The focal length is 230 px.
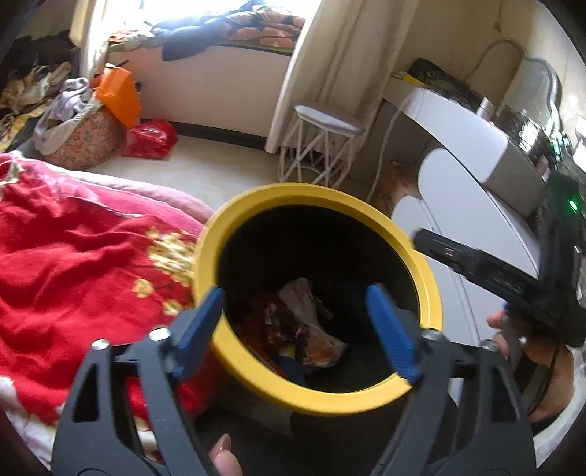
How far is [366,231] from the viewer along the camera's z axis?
31.3 cm

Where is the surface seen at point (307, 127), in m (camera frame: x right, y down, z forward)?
(0.071, -0.515, 1.015)

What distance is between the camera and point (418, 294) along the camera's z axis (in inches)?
9.58

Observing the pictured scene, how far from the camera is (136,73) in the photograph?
37.12 inches

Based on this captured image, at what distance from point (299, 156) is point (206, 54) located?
0.875 metres

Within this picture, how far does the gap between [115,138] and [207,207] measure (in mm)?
1332

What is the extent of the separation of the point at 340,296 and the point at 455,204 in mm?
401

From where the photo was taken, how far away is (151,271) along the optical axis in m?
0.178

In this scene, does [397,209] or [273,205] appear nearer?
[273,205]

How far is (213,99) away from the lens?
3.825 ft

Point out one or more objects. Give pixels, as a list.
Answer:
- red flowered blanket (74, 238)

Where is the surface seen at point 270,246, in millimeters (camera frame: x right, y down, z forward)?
(-31, 17, 310)

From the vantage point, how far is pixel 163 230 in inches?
8.45

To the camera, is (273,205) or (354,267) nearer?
(273,205)

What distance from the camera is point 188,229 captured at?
9.48 inches

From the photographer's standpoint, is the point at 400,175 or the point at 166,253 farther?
the point at 400,175

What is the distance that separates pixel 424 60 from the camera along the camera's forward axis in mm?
817

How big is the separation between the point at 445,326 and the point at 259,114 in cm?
138.9
